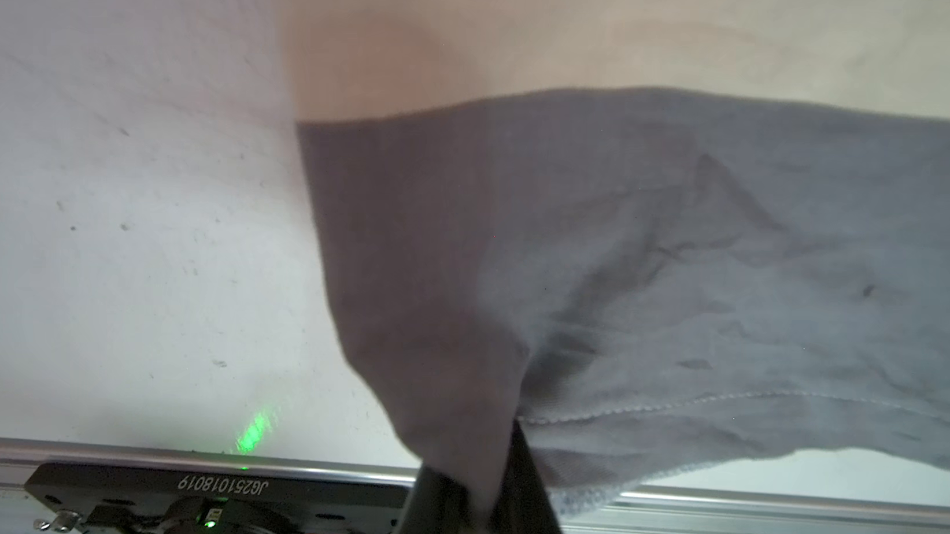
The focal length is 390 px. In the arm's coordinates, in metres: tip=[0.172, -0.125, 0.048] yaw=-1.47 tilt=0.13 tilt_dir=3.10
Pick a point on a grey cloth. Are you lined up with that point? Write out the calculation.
Grey cloth: pixel (825, 336)
Spot straight below the gripper: (479, 313)
Offset right in the picture ≈ 0.091 m
Offset up in the picture ≈ 0.015 m, ignoring height (the point only appears below the landing spot because of the viewpoint)
Picture right, in the arm's axes = (cos(yaw), sin(yaw)) = (cos(-1.47), sin(-1.47)) = (0.101, -0.995)
Picture up, in the arm's axes = (-sin(yaw), cos(yaw)) = (0.995, 0.101)
Move = offset right * picture right + offset up * picture up = 0.091 * (0.101, -0.995) + 0.015 * (0.995, 0.101) = (0.024, -0.089) m
Goal = tip + move = (0.172, -0.125) + (0.024, -0.089) = (0.196, -0.214) m
Length of the move = sqrt(0.024^2 + (-0.089)^2) = 0.092 m
Lined up (within 0.02 m)? 0.092 >= 0.02, so no
